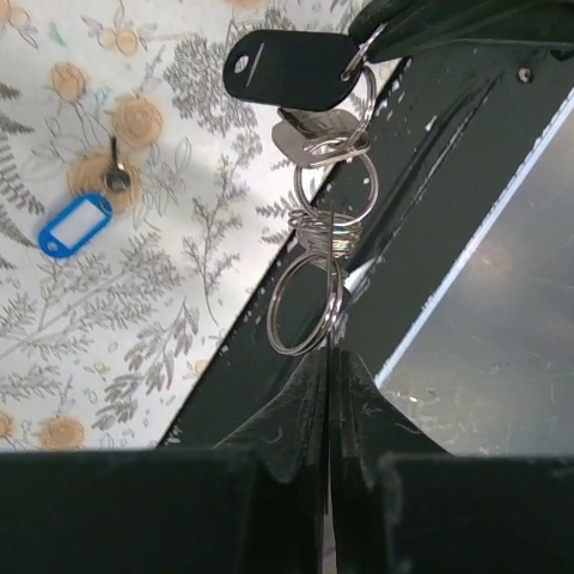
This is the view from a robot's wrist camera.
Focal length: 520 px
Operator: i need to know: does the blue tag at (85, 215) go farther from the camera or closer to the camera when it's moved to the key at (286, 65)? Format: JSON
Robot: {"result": "closer"}
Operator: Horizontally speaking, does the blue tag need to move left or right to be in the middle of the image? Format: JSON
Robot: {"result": "right"}
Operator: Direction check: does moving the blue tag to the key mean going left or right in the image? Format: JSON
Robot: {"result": "right"}
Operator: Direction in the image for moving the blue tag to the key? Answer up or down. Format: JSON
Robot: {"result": "up"}
